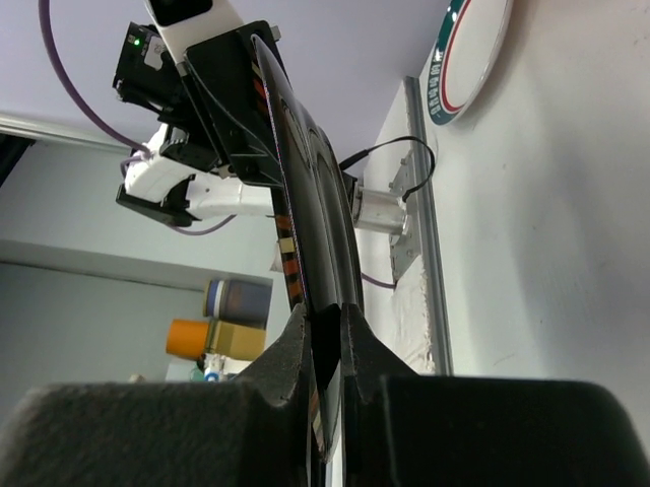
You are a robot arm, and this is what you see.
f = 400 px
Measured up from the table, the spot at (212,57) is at twenty-six centimetres.
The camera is twenty-one centimetres above the table.
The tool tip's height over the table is eighteen centimetres.
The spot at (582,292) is zero centimetres above the table.
